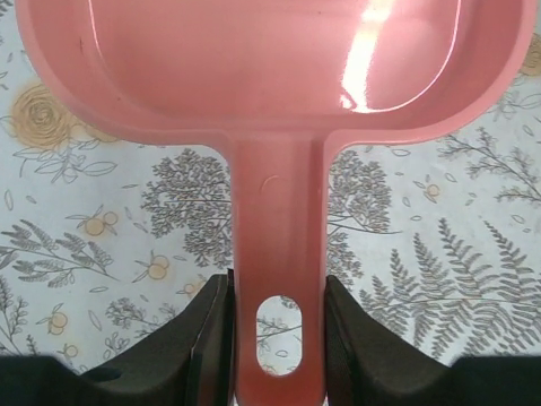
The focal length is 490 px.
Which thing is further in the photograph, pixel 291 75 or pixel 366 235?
pixel 366 235

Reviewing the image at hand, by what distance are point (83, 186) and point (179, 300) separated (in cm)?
9.3

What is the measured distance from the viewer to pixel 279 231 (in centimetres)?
13.0

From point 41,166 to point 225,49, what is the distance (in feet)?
0.66

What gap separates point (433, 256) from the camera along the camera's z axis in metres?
0.30

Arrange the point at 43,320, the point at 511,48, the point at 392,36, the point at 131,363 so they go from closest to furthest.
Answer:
the point at 131,363
the point at 511,48
the point at 392,36
the point at 43,320

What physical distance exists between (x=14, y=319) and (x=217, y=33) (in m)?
0.23

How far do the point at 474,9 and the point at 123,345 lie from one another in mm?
257

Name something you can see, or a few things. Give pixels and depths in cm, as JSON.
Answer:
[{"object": "empty pan", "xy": [275, 32], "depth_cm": 15.3}]

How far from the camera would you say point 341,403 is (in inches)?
3.27

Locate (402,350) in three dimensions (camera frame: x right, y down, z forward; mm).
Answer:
(24, 26, 85)

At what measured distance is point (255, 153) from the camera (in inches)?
5.07

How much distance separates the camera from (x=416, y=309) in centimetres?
30.0

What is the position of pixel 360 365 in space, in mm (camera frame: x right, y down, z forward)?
(14, 26, 75)

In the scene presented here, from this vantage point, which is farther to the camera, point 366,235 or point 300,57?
point 366,235

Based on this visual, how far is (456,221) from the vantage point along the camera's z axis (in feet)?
1.01

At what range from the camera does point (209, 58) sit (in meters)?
0.15

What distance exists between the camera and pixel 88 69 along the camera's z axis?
149 millimetres
